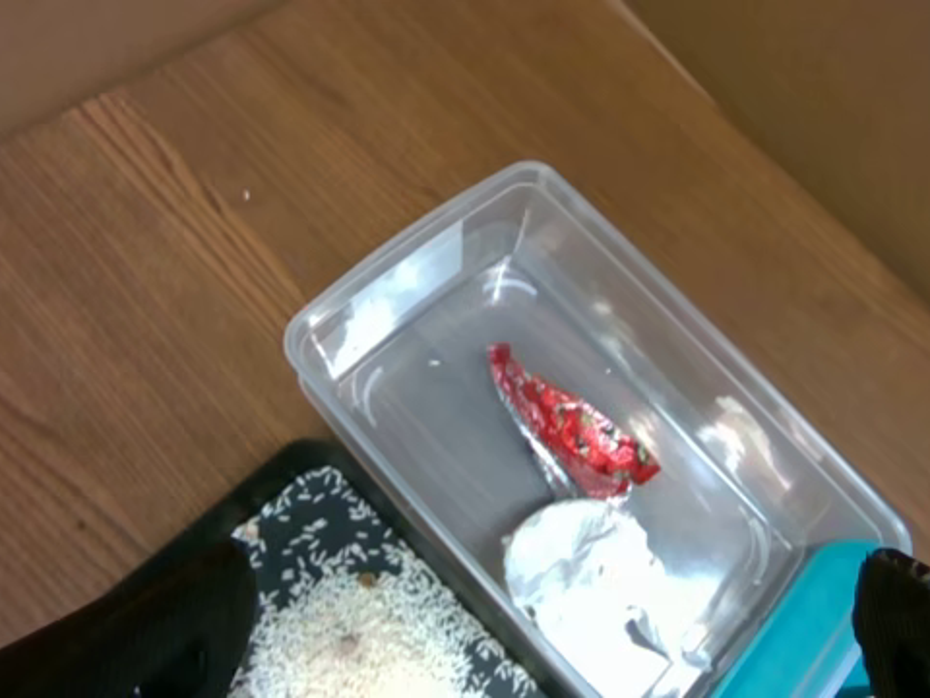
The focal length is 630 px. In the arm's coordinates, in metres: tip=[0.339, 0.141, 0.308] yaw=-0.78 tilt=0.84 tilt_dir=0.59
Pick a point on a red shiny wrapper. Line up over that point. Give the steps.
Red shiny wrapper: pixel (601, 456)
Where the gripper would land: (437, 581)
Offset right in the picture: about 0.096 m
Offset up in the picture: about 0.077 m
Picture right, in the arm's axes = (cos(yaw), sin(yaw)) = (cos(-0.78), sin(-0.78)) = (0.711, -0.703)
Picture up, in the arm's axes = (-sin(yaw), cos(yaw)) = (0.703, 0.711)
Move = offset right * picture right + offset up * picture up = 0.096 * (0.711, -0.703) + 0.077 * (0.703, 0.711) = (0.122, -0.013) m
Target = tip + move = (0.339, 0.141) + (0.122, -0.013) = (0.461, 0.128) m
Length of the move = sqrt(0.122^2 + (-0.013)^2) = 0.123 m
Already lined up (within 0.02 m)? 0.123 >= 0.02, so no
